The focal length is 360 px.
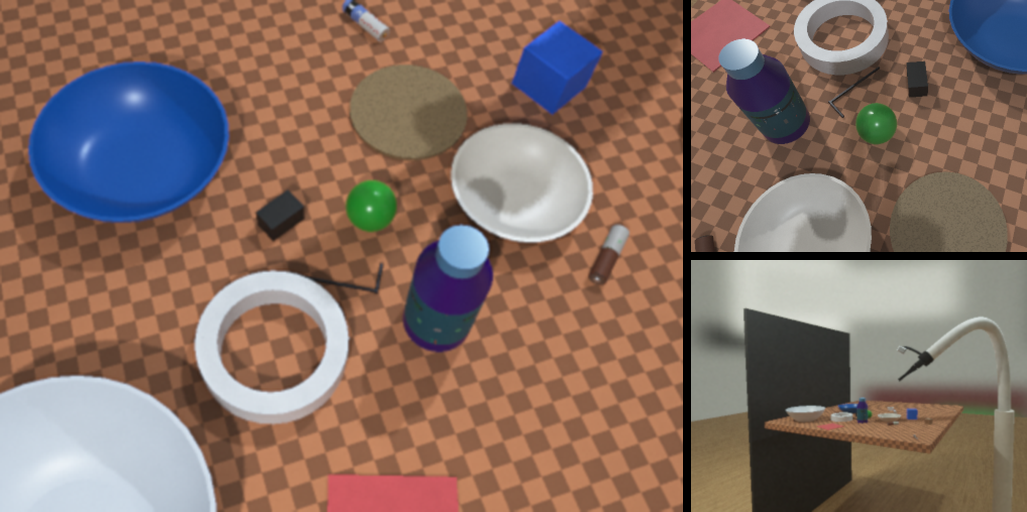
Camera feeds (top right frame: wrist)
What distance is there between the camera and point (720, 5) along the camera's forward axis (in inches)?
18.74

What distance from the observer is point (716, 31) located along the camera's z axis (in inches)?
17.93

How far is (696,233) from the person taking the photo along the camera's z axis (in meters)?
0.346

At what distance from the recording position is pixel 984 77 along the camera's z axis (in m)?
0.374

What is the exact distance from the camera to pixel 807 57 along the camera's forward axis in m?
0.398

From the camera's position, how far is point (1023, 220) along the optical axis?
0.304m
